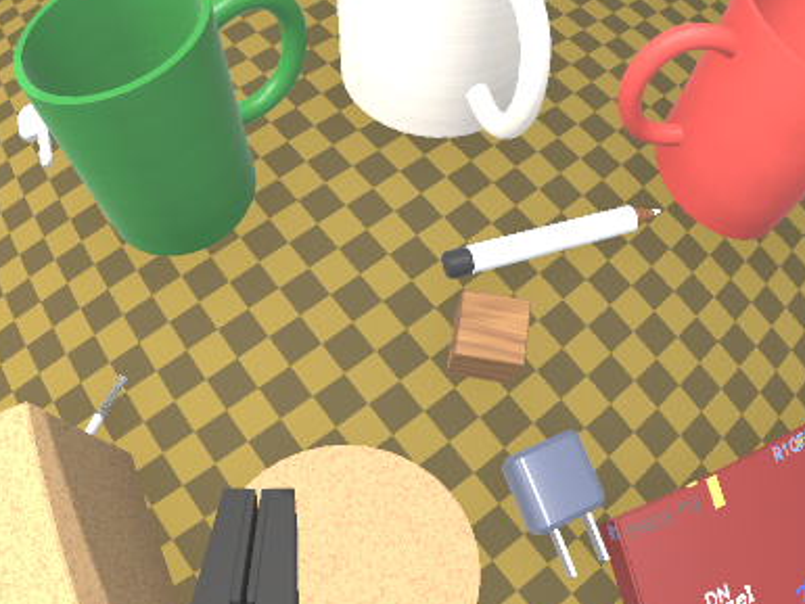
Give me the depth of the pen. I need it in mm. Number only.
Answer: 227
From the wrist camera view, is the pen on the gripper's left side?
Answer: No.
does the gripper need to shift left to line up with the spot at pixel x=678, y=598
Answer: No.
